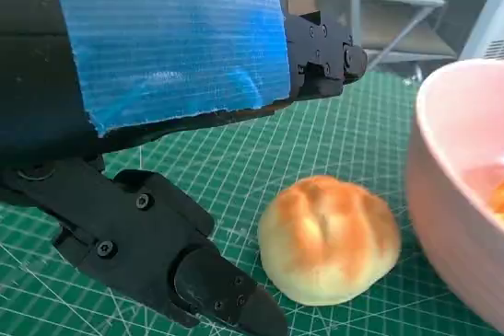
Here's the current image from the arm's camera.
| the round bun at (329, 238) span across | 3.1 inches |
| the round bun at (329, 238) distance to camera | 6.9 inches |
